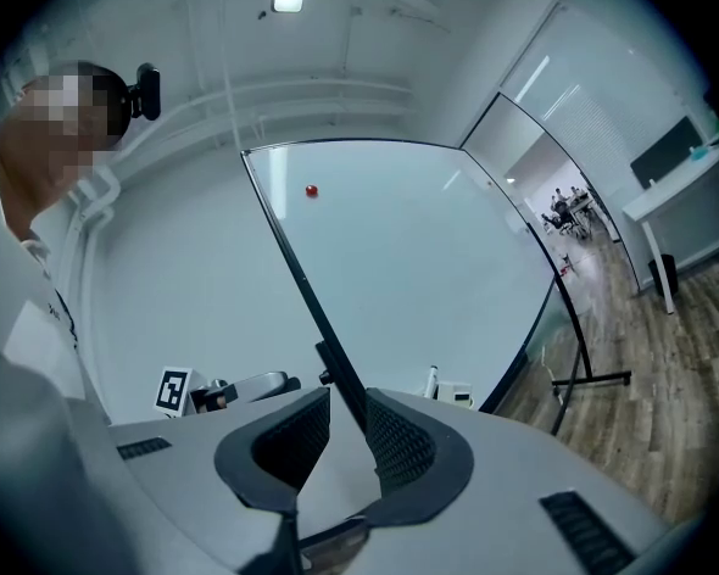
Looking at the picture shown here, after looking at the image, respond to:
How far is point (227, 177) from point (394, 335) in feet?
6.331

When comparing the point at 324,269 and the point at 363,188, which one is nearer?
the point at 324,269

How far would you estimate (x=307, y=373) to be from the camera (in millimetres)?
999

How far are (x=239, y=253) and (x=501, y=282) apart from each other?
1.440m

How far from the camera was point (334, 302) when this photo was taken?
0.326 meters

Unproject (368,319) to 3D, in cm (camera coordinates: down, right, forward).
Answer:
(5.9, 1.7, 33.2)

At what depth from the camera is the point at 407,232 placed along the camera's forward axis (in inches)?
17.64

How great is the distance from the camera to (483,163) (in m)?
2.048

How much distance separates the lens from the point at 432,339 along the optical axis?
35.4 cm

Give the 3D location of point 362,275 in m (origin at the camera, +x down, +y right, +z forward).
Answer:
(-0.023, 0.006, 0.363)

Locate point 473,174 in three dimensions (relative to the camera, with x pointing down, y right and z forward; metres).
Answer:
(-0.560, 0.566, 0.757)

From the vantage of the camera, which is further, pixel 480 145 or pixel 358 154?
pixel 480 145

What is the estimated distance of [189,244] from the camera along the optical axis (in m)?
1.038

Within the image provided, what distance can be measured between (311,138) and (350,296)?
2243mm

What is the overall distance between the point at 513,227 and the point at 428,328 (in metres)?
0.745

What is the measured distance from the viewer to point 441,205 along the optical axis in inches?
21.47

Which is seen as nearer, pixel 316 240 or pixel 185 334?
pixel 316 240

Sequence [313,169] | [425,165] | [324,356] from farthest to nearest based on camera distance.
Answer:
[425,165] → [313,169] → [324,356]

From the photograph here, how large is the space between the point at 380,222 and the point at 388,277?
14.8 cm

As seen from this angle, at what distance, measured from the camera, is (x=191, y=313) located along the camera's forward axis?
0.907 m

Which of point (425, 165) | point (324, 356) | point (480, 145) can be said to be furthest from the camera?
point (480, 145)

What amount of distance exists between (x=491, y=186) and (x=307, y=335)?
133.3 centimetres

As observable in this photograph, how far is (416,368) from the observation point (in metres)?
0.320
